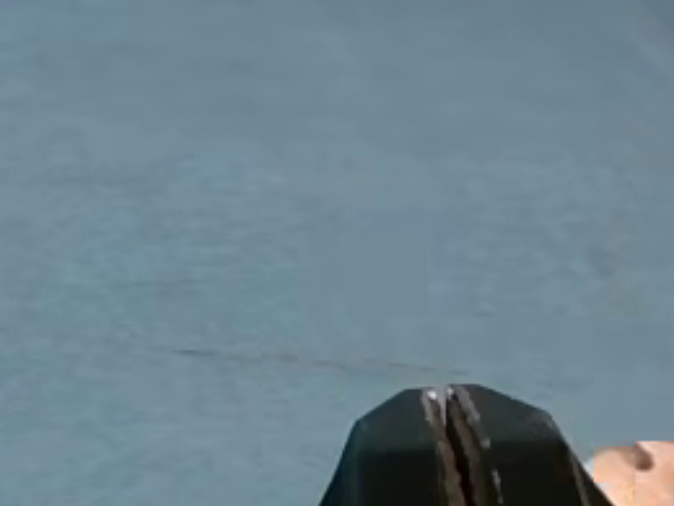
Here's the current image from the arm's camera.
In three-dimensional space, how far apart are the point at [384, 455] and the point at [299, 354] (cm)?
About 13.0 centimeters.
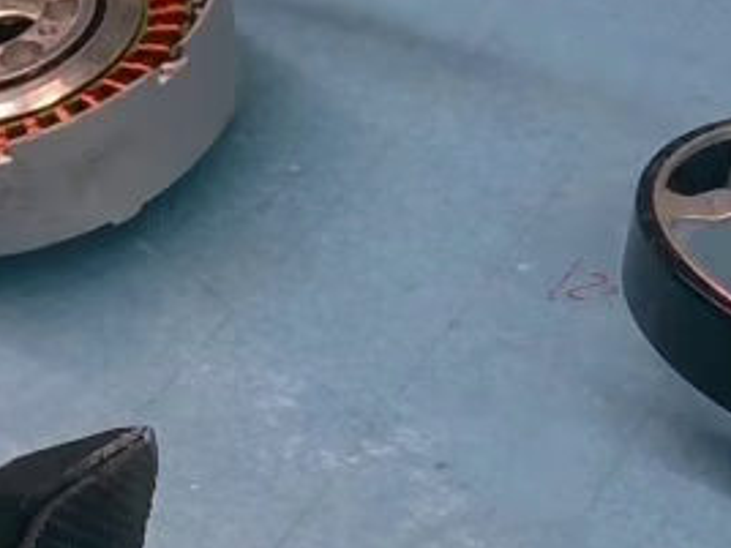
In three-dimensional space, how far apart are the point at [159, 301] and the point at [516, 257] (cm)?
About 7.0 centimeters.
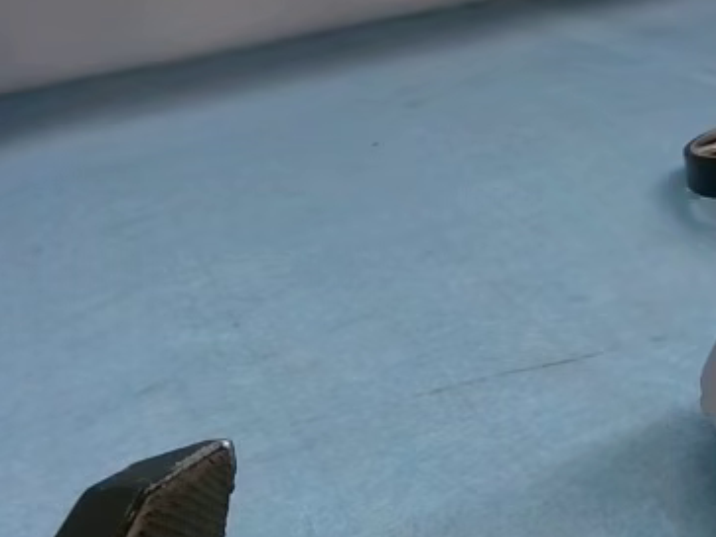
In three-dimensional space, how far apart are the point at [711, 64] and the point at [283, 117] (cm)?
About 22.8 centimeters.
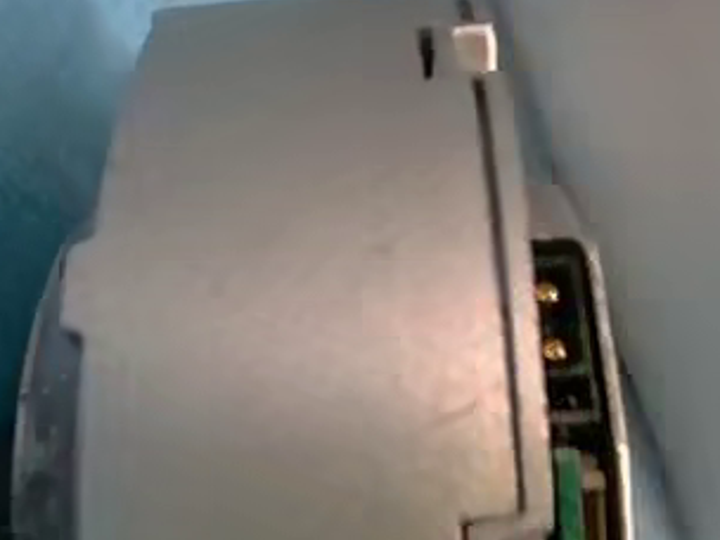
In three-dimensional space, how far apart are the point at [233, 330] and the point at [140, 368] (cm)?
About 0.7 centimeters.
